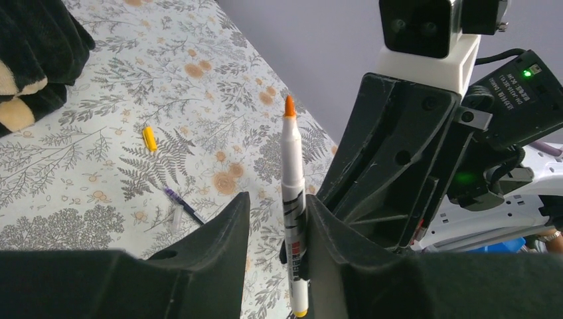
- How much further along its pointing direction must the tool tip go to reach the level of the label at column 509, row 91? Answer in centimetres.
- 8.4 cm
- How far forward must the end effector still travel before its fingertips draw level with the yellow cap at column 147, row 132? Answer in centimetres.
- 25.5 cm
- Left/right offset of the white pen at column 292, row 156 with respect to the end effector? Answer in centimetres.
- 0.6 cm to the right
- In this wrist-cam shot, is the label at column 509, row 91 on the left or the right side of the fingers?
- right
